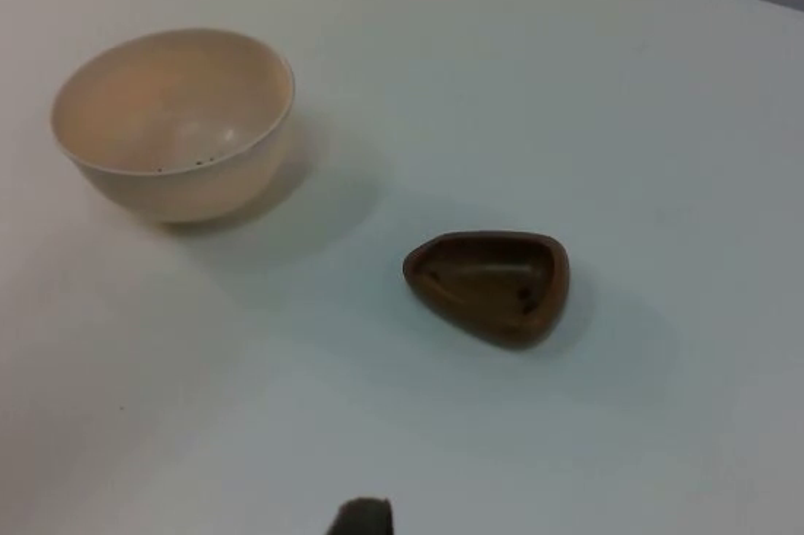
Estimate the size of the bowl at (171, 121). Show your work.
Physical size ≈ 13.3 cm
Edge pixels: (51, 126), (283, 126)
Apparent size = 283 − 51 = 232 px
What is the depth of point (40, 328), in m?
0.51
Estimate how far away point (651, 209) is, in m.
0.55
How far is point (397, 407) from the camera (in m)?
0.46
